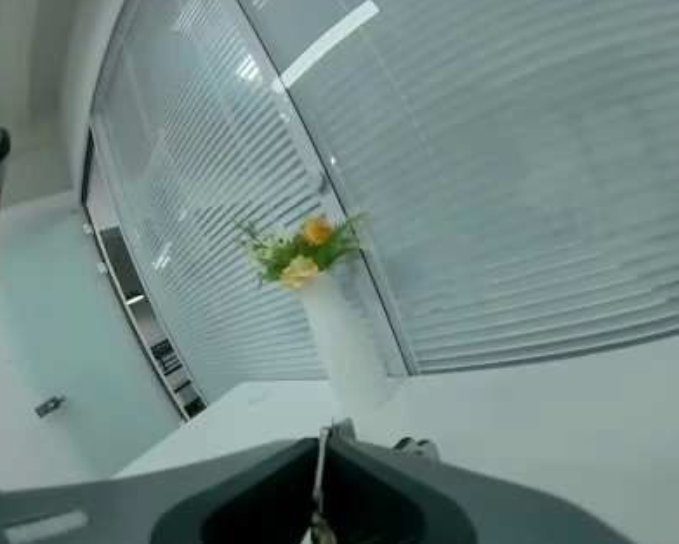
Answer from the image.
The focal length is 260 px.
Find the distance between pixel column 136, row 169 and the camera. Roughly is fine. Maybe 86 centimetres.
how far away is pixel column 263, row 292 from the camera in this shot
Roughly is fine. 63 centimetres.
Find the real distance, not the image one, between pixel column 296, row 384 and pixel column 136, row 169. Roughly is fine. My estimate is 102 centimetres.
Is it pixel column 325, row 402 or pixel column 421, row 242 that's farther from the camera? Probably pixel column 325, row 402.
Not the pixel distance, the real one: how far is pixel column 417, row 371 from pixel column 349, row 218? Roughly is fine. It's about 30 centimetres.
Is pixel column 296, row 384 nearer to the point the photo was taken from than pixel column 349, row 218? no
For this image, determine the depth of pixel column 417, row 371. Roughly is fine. 45 centimetres or so.
